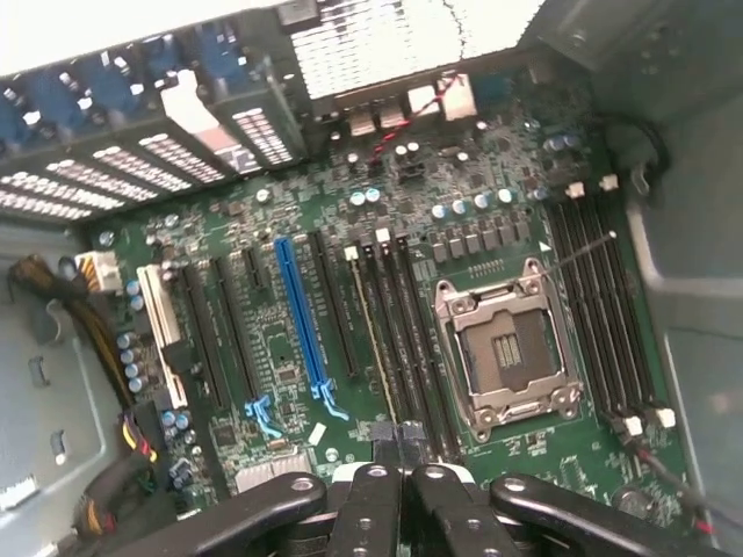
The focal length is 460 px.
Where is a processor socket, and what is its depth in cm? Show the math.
Position in the image: (504, 331)
Edges: (490, 286), (525, 418)
Size in the image = √((525 - 490)² + (418 - 286)²) = 137 px
Actual size ≈ 8.4 cm
Depth = focal length · actual size / size in the image = 460 · 8.4 / 137 = 28.2 cm
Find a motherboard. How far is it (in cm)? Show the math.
Position in the image: (442, 281)
Edges: (161, 415), (641, 289)
Size in the image = √((641 - 161)² + (415 - 289)²) = 496 px
Actual size ≈ 30.4 cm
Depth = focal length · actual size / size in the image = 460 · 30.4 / 496 = 28.2 cm
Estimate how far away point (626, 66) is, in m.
0.243
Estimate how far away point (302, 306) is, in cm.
27.1
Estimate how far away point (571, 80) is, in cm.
28.0
